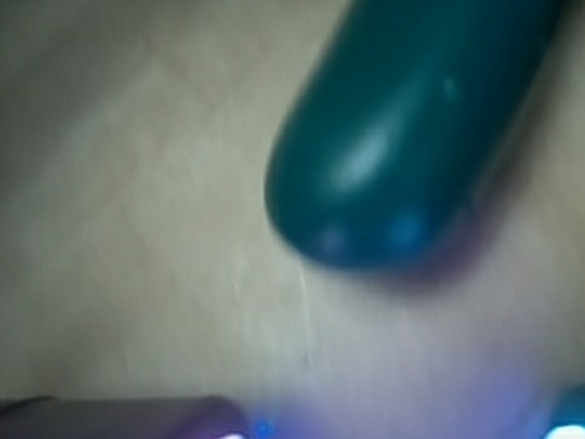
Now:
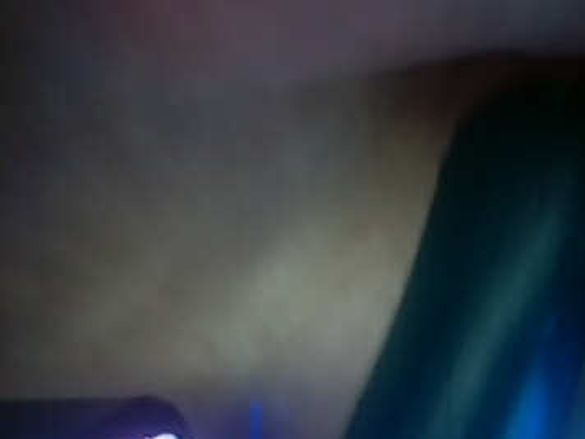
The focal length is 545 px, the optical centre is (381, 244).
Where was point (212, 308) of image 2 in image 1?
[177, 19]
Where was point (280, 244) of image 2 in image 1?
out of view
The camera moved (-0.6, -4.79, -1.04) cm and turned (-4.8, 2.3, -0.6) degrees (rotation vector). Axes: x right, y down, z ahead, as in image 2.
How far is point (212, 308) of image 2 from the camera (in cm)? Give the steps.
Same point in image 1: (177, 19)
Lens distortion: small
Corrected for the turn = (177, 19) rotated by (4.8, -2.3, 0.6) degrees = (146, -43)
Parallax in y = -43 - 308 = -351 px
Pixels from centre = -43 - 244 = -287 px
Depth = (focal length * move down - pixels from centre * move ahead) / parallax = (545 * (-4.79) - (-287) * (-1.04)) / (-351) = (-2610.55 - 298.48) / (-351) = -2909.03 / (-351) = 8.3 cm
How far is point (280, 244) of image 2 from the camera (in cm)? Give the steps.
Same point in image 1: out of view, so can't triangulate
Estimated depth ≈ 8.2 cm
